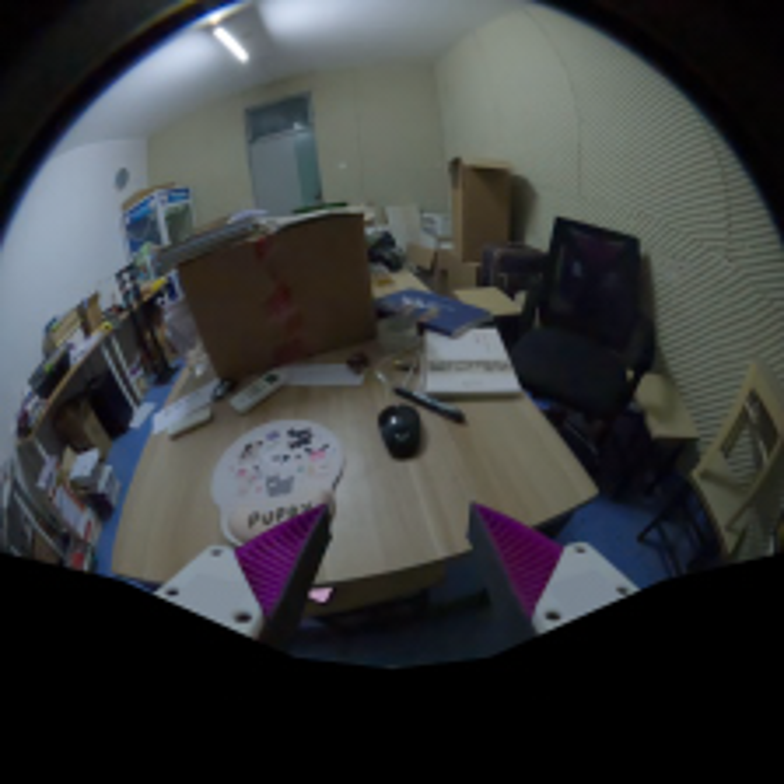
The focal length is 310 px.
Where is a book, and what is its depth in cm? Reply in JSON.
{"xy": [474, 362], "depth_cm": 60.3}
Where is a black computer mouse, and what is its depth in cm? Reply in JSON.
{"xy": [400, 428], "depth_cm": 45.2}
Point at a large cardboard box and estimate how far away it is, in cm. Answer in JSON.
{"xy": [295, 292], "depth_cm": 61.5}
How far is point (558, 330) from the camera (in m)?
1.27
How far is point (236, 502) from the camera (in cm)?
39.6
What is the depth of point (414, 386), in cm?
58.6
